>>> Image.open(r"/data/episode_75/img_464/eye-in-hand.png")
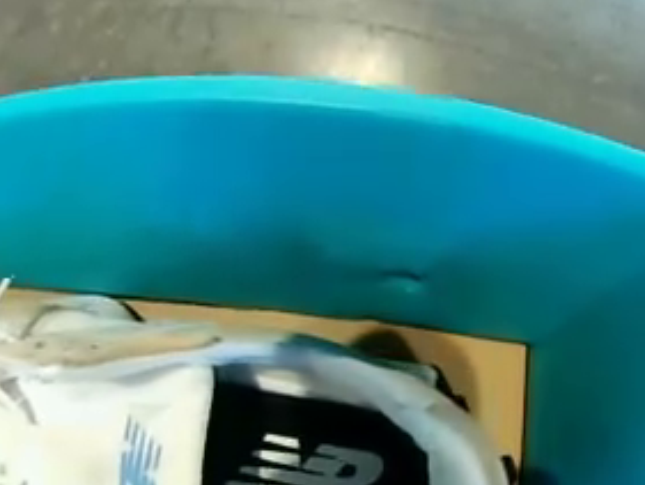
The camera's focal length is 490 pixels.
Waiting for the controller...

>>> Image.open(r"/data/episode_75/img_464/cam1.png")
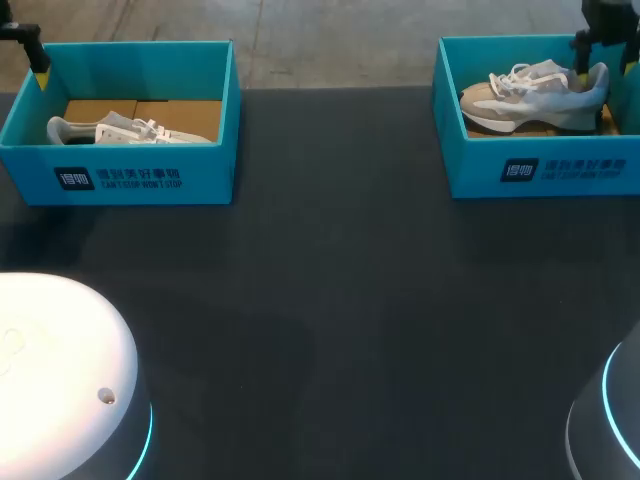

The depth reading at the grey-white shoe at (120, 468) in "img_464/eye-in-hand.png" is 113 mm.
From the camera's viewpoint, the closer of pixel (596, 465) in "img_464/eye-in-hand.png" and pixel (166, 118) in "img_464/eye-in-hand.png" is pixel (166, 118) in "img_464/eye-in-hand.png".
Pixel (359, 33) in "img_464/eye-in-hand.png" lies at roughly 1309 mm from the camera.
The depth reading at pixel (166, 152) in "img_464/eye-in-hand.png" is 117 mm.
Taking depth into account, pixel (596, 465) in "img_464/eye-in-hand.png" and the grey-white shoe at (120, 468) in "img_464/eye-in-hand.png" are 154 mm apart.
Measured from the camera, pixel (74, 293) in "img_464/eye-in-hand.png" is 223 mm away.
